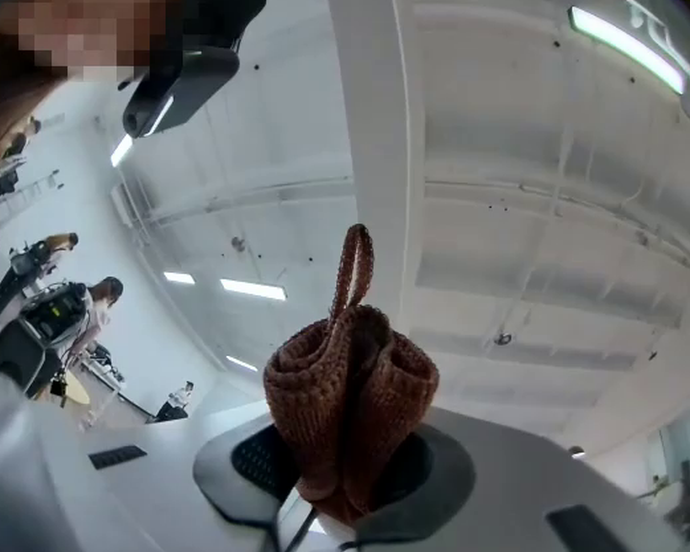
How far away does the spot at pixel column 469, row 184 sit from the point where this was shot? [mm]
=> ~1768 millimetres
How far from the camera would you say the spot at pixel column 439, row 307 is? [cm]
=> ~289.9 centimetres
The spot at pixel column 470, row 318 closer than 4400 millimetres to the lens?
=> Yes
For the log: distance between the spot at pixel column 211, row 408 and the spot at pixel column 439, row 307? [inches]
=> ~298.5 inches
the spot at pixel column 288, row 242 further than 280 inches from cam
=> No
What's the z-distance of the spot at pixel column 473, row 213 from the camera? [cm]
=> ~192.9 centimetres
